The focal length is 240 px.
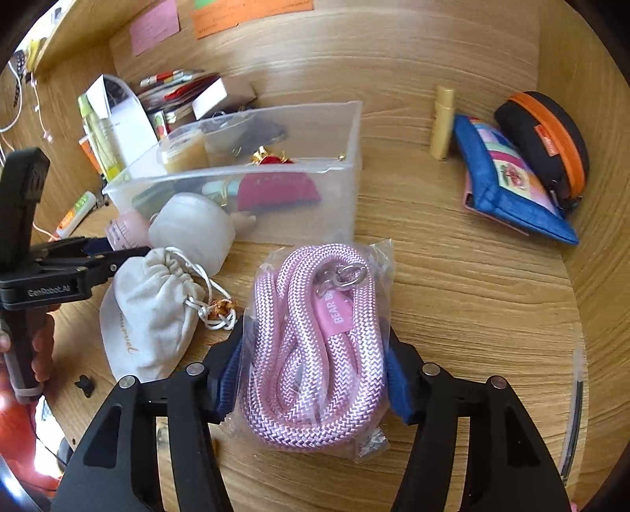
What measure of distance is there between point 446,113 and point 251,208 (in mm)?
249

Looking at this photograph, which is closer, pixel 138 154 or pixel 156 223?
pixel 156 223

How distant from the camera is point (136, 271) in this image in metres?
0.130

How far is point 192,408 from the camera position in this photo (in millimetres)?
55

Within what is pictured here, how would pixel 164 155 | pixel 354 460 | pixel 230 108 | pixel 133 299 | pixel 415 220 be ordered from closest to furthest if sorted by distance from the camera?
pixel 354 460, pixel 133 299, pixel 415 220, pixel 164 155, pixel 230 108

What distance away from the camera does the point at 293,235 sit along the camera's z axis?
18.0 centimetres

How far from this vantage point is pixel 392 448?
0.095 metres

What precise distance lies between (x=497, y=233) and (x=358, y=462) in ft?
0.721

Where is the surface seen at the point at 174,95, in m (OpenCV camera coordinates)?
(-0.191, -0.233, 0.241)

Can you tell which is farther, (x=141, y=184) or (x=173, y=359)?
(x=141, y=184)

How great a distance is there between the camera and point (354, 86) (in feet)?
0.888

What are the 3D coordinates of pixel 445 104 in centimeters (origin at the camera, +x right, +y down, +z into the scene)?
(15.8, -18.4, 20.8)

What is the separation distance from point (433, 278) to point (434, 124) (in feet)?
0.698

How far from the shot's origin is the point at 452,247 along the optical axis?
0.582 feet

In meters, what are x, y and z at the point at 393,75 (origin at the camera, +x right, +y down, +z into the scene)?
(0.110, -0.249, 0.240)

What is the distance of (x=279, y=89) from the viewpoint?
0.303m

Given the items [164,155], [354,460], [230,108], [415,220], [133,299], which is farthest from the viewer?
[230,108]

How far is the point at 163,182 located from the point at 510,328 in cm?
27.9

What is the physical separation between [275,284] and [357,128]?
0.432 ft

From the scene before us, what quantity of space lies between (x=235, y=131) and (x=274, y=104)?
0.339 feet

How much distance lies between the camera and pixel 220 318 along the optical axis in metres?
0.145

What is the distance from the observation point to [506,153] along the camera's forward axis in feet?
0.511

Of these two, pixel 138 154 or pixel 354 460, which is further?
pixel 138 154
